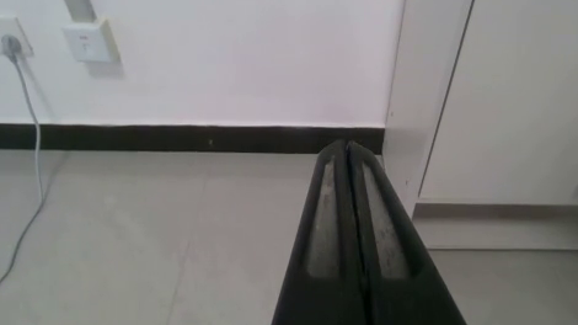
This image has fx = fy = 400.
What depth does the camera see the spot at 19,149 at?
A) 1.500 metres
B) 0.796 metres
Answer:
B
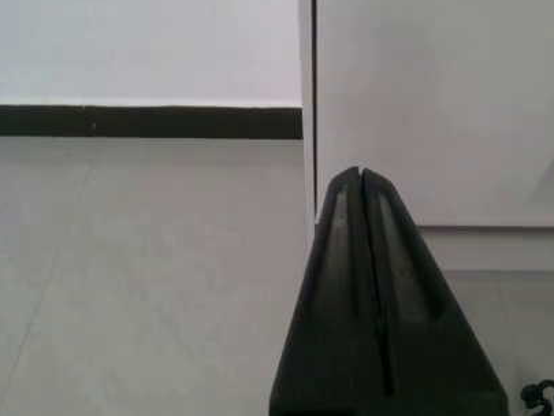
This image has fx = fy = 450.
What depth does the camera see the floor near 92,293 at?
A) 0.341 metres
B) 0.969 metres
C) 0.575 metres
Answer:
C
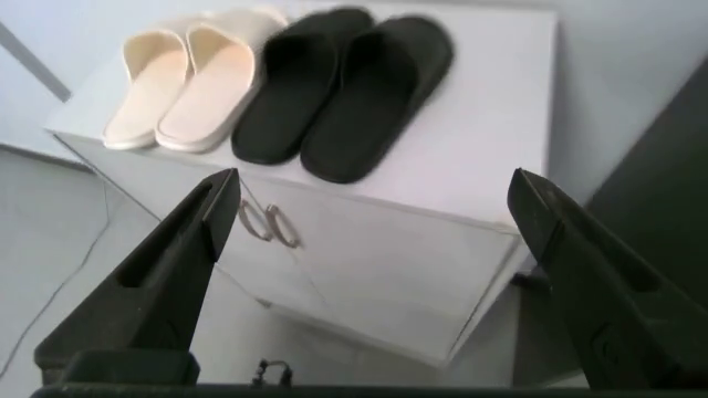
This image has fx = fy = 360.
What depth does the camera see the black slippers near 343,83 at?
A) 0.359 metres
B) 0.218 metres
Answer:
A
